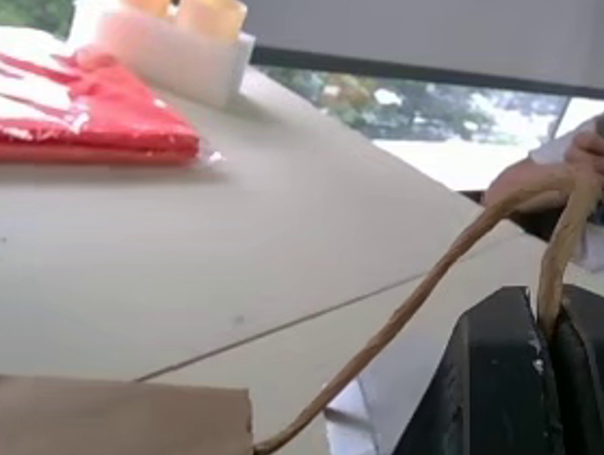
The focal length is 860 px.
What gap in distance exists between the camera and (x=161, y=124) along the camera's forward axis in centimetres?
65.8

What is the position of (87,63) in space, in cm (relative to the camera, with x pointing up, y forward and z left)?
(13.0, 72.0, 16.6)

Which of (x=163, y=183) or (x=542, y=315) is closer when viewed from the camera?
(x=542, y=315)

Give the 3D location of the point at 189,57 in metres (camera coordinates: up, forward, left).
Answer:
(0.150, 0.787, 0.096)

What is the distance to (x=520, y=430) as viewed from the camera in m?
0.07

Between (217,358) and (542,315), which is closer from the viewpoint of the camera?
(542,315)

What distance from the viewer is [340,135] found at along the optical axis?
2.845 ft

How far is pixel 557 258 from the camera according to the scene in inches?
3.92

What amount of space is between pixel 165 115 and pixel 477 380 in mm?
628

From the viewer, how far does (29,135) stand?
0.57 metres

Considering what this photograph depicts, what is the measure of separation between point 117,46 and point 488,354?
75.8cm

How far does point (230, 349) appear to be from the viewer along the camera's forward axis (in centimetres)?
46.0

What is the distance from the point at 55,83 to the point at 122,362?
0.980 ft

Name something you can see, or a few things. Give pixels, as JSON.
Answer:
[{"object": "handle", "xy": [410, 308]}]

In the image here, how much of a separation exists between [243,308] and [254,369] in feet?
0.20

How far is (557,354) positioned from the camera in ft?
0.26

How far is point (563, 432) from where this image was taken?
0.07 metres

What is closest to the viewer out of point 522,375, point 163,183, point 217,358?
point 522,375
